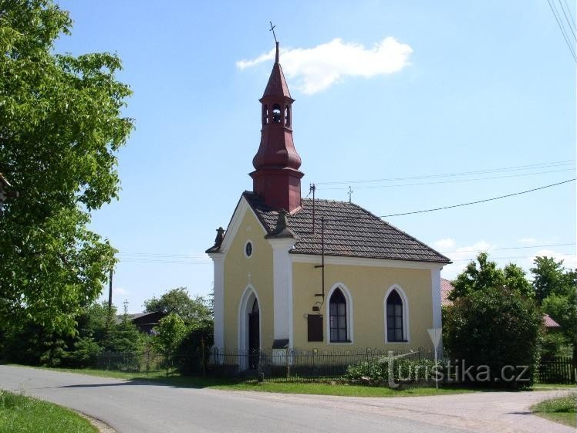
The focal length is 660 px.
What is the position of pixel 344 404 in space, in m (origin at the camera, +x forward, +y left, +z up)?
(17.61, -1.48, -4.99)

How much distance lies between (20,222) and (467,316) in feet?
56.0

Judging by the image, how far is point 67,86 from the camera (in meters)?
12.3

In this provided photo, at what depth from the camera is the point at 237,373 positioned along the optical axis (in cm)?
2739

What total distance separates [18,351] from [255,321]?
20132mm

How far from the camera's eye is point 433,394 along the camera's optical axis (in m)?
20.3

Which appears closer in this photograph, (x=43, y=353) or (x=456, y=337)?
(x=456, y=337)

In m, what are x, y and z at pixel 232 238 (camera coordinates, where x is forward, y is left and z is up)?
(30.14, 2.54, -0.98)

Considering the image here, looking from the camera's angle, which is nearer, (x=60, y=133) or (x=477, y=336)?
(x=60, y=133)

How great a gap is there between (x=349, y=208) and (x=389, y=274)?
439 centimetres

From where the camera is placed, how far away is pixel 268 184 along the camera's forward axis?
95.7 feet

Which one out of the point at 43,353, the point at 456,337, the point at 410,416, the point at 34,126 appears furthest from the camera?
the point at 43,353

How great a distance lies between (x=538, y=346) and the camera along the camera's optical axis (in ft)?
76.8

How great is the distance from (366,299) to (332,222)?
3.79 m

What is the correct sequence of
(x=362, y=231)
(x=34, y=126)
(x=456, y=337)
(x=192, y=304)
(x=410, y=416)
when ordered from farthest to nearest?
1. (x=192, y=304)
2. (x=362, y=231)
3. (x=456, y=337)
4. (x=410, y=416)
5. (x=34, y=126)

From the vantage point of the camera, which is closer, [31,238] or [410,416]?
[31,238]

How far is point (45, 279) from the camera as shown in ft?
39.3

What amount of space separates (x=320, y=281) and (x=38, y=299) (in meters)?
16.1

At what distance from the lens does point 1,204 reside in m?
11.8

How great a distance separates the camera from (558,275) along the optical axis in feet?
120

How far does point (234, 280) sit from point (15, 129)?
1915 cm

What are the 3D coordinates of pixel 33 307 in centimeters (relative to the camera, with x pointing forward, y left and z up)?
(1195, 459, -164)

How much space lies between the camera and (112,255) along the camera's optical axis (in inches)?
519
